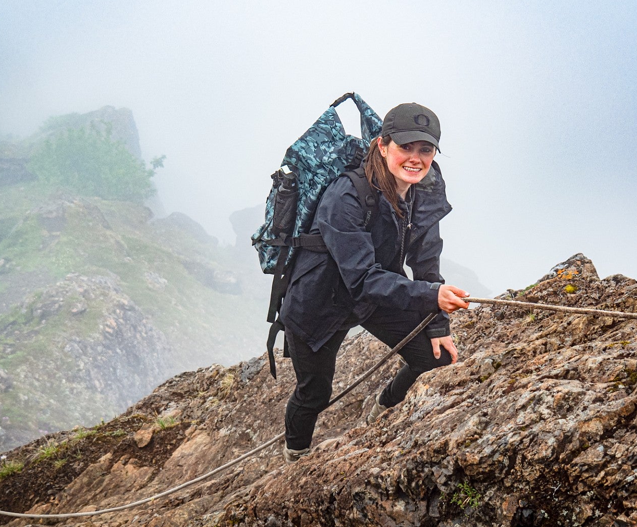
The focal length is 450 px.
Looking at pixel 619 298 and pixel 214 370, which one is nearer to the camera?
pixel 619 298

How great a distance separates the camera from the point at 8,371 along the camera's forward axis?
36.1m

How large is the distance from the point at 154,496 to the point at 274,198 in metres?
3.62

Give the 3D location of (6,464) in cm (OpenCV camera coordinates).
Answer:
(-480, 308, 689)

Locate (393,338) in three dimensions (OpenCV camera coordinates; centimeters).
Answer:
(74, 73, 442)

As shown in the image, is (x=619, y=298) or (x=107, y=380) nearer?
(x=619, y=298)

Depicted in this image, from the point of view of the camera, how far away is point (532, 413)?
2642 mm

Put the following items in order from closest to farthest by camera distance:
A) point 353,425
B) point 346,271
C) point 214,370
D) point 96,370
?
1. point 346,271
2. point 353,425
3. point 214,370
4. point 96,370

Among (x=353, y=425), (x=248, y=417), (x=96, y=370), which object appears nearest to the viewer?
(x=353, y=425)

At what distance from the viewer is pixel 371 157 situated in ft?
12.8

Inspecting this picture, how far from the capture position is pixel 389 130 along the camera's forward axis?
12.1ft

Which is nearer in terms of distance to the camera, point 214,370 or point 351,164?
point 351,164

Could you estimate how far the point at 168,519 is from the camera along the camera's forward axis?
4.29 meters

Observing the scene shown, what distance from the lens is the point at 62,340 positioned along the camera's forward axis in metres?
41.8

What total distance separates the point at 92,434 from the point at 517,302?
6903 mm

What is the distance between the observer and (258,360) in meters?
8.56

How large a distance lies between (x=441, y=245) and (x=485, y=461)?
2.21 meters

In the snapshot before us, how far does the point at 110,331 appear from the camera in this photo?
47251 millimetres

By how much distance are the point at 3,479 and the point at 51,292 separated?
47.0m

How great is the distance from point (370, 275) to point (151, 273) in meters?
71.7

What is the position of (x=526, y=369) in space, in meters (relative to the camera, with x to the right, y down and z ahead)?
(1.60, 0.81, 3.48)

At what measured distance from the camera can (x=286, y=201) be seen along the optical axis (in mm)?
4069

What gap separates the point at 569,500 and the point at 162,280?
7356 centimetres
